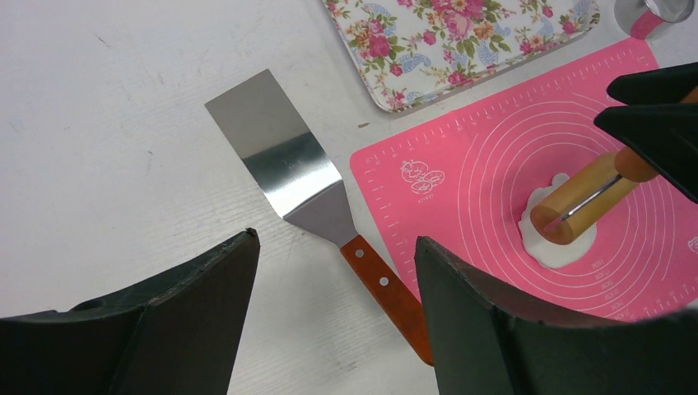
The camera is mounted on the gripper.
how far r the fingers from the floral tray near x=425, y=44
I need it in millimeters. 304 mm
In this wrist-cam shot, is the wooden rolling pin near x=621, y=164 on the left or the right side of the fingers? Right
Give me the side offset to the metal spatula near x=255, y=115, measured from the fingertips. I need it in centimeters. Left by 8.5 cm
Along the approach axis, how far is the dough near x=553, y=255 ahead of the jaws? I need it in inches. 4.4 in
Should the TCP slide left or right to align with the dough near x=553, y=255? Right
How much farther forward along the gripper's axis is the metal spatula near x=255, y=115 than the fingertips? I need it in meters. 0.198 m
